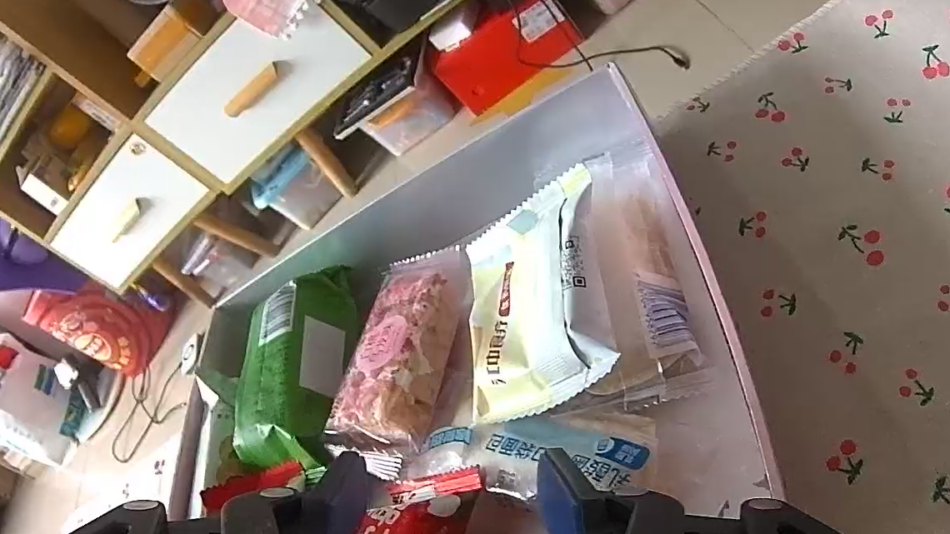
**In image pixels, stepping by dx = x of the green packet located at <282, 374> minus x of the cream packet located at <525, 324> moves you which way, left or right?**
Left

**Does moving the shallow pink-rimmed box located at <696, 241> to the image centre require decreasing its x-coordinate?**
Yes

